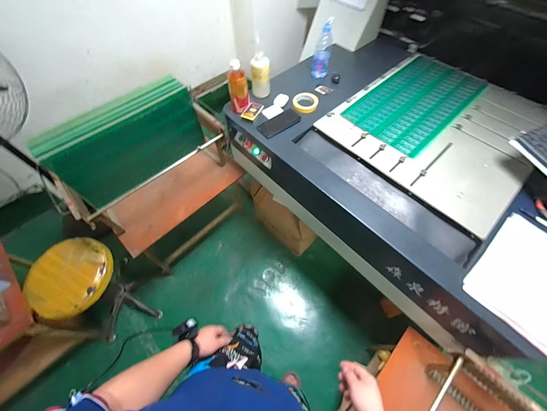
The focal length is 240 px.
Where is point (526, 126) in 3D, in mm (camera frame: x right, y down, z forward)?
(922, -287, 873)

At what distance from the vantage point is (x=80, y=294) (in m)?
1.032

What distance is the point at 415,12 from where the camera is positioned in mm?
1202

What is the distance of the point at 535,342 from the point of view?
1.796ft

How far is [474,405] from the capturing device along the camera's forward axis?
0.756m

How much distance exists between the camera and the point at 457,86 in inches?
41.42

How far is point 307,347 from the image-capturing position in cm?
129.9

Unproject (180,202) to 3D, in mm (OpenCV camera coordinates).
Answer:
(-454, -15, 1170)

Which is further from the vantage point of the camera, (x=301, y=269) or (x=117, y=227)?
(x=301, y=269)

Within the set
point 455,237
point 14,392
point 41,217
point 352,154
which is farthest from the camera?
point 41,217

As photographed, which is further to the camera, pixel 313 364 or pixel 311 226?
pixel 313 364

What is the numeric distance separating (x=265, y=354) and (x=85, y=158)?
125.2 cm

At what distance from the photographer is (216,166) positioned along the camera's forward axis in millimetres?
1247

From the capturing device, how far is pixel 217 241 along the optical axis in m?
1.608

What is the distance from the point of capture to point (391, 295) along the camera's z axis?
35.08 inches

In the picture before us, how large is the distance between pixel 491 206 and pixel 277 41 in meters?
1.797

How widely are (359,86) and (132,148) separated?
1.053 meters

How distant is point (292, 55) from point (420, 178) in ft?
5.592

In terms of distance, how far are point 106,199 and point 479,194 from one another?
4.942ft

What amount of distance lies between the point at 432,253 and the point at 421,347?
0.409 m

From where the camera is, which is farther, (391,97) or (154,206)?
(154,206)

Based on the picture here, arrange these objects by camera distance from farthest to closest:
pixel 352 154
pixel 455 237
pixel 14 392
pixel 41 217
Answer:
pixel 41 217
pixel 14 392
pixel 352 154
pixel 455 237

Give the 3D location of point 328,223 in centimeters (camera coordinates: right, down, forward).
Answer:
(24.4, 7.8, 106.5)
